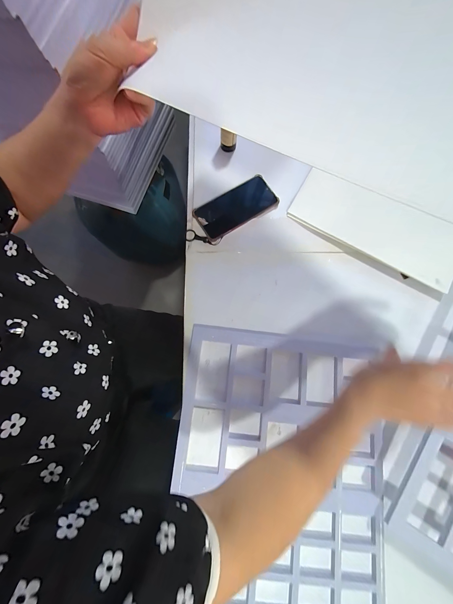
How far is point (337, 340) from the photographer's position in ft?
1.36

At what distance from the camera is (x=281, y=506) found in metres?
0.22

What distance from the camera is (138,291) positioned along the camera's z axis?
1104 mm

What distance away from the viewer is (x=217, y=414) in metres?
0.39

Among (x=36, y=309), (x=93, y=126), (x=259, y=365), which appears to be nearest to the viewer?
(x=36, y=309)

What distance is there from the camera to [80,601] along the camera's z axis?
126 mm

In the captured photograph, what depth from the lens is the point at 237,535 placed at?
0.653 ft

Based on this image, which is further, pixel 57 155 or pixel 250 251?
pixel 250 251

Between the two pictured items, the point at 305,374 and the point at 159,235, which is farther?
the point at 159,235

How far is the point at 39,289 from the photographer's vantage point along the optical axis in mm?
244

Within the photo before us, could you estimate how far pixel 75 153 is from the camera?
0.951 feet

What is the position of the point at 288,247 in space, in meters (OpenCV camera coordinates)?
(0.128, -0.112, 0.454)

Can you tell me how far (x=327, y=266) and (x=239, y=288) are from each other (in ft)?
0.62

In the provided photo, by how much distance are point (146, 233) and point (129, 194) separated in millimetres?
308

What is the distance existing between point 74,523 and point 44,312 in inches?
7.49

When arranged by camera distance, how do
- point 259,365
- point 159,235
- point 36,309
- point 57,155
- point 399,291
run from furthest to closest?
point 159,235 → point 399,291 → point 259,365 → point 57,155 → point 36,309

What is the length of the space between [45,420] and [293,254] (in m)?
0.44

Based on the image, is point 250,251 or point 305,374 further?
point 250,251

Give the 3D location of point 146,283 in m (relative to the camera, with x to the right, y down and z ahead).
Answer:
(-0.400, -0.095, 1.111)

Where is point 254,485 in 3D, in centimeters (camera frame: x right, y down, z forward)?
(3.1, 20.4, 24.6)

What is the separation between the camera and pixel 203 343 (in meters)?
0.41

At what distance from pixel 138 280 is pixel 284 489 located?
1.05m

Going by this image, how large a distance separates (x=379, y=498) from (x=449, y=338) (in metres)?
0.32
